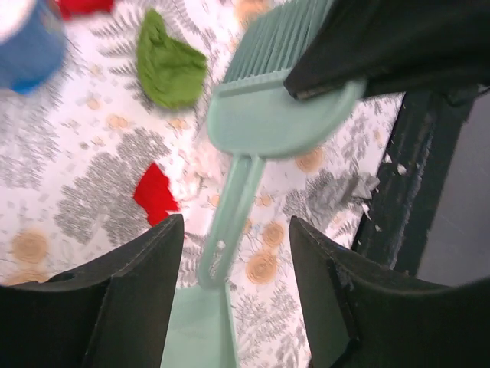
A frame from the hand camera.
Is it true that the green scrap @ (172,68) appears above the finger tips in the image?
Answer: Yes.
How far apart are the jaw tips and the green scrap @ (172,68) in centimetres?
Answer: 21.2 centimeters.
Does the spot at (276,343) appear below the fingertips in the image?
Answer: Yes.
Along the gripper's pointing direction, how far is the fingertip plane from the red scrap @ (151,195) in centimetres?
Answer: 10.9 centimeters.
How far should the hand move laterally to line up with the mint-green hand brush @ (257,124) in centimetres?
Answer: 1.2 centimeters right.
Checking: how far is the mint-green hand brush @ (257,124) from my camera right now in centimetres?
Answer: 17.6 centimeters.
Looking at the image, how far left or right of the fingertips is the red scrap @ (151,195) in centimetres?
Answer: 8.9 centimeters left.
